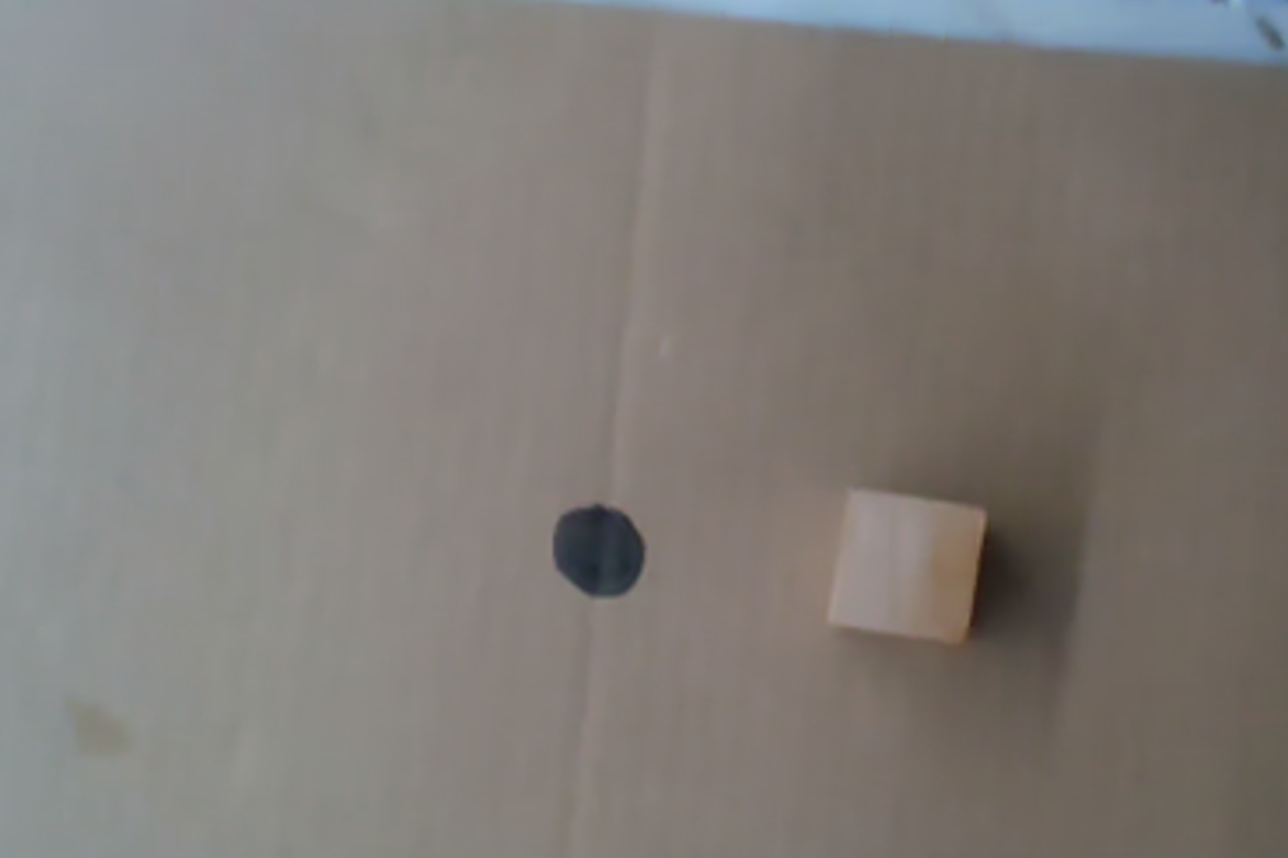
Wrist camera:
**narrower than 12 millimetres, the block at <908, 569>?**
no

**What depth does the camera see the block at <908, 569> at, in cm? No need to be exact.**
About 34 centimetres.

